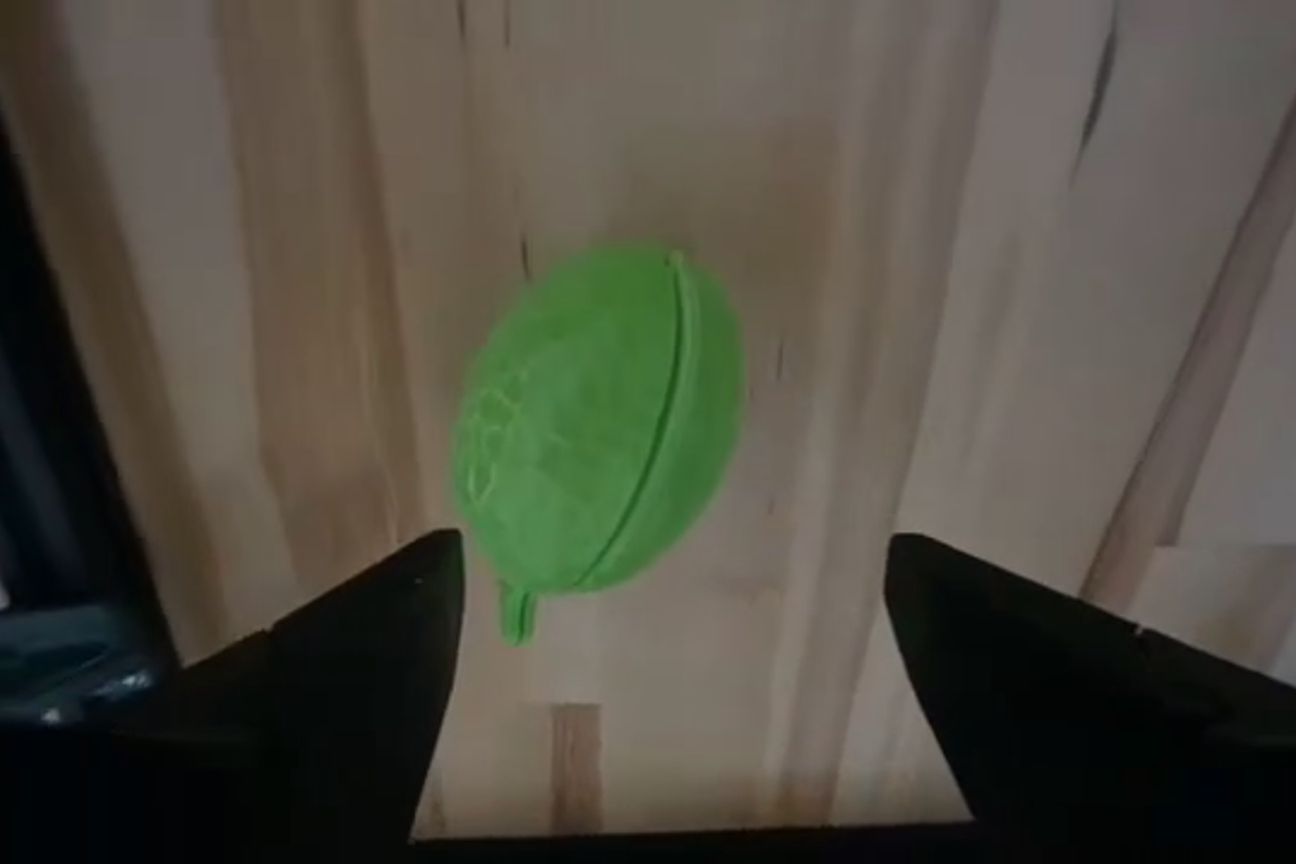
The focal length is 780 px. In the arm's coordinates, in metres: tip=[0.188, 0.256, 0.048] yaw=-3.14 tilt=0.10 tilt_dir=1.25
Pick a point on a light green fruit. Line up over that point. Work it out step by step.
Light green fruit: at (596, 414)
Going straight down, the gripper lands at: (677, 498)
Gap right in the image ≈ -0.013 m
Gap up in the image ≈ 0.015 m
Image right, in the arm's axes = (cos(yaw), sin(yaw)) = (cos(-3.14), sin(-3.14)) = (-1.000, -0.002)
Image up, in the arm's axes = (-sin(yaw), cos(yaw)) = (0.002, -1.000)
Move = gap right × image right + gap up × image up = -0.013 × (-1.000, -0.002) + 0.015 × (0.002, -1.000) = (0.013, -0.015) m
New position = tip + move = (0.188, 0.256) + (0.013, -0.015) = (0.201, 0.241) m
Distance to move = √(0.013² + (-0.015)²) = 0.01985 m
Lined up before moving (within 0.02 m)? 0.01985 < 0.02, so yes
